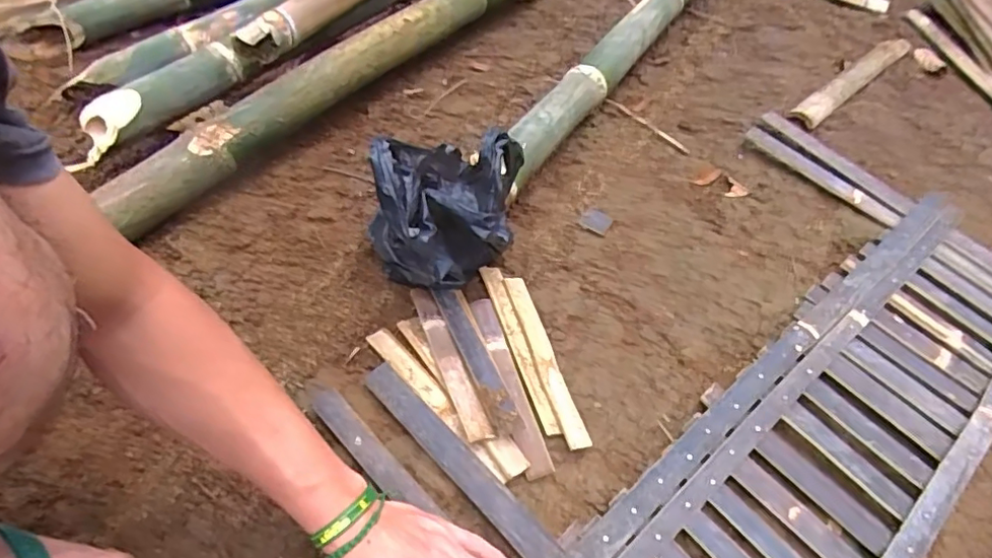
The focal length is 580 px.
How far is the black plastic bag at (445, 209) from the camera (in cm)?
62.0
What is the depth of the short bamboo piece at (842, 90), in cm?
101.9
